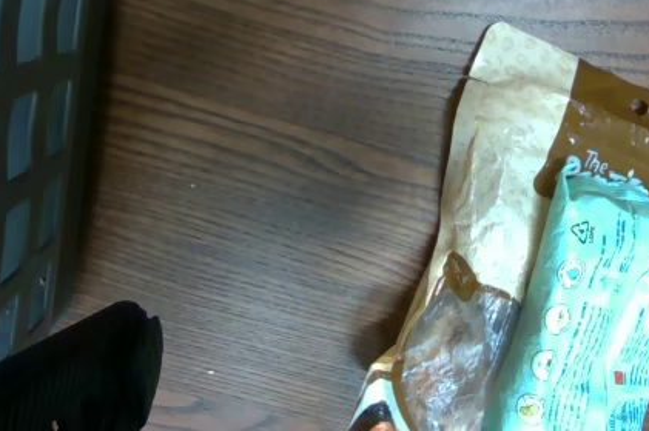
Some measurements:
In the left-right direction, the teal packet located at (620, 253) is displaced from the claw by 9.5 cm right.
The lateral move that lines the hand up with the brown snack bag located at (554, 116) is 7.0 cm right.
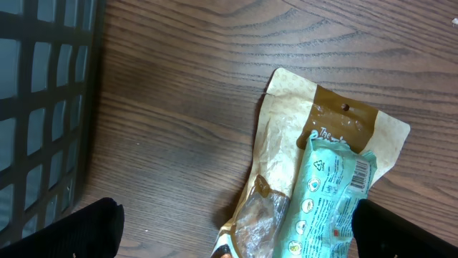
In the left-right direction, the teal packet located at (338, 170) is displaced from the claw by 9.6 cm right.
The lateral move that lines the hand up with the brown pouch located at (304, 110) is 6.8 cm right.
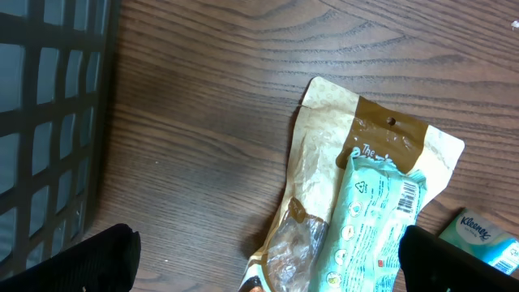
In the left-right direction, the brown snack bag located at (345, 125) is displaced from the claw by 6.9 cm right.
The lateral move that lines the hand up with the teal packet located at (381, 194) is 9.5 cm right.
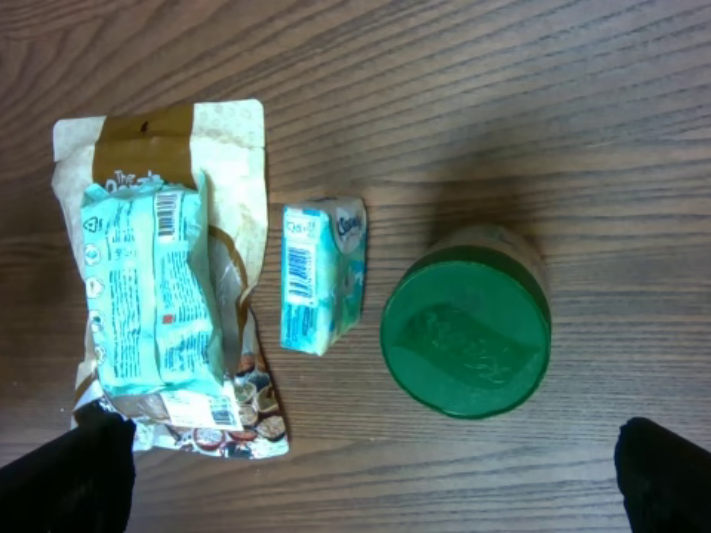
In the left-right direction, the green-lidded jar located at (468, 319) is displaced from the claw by 3.0 cm right.
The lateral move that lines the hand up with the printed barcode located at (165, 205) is 12.5 cm left.
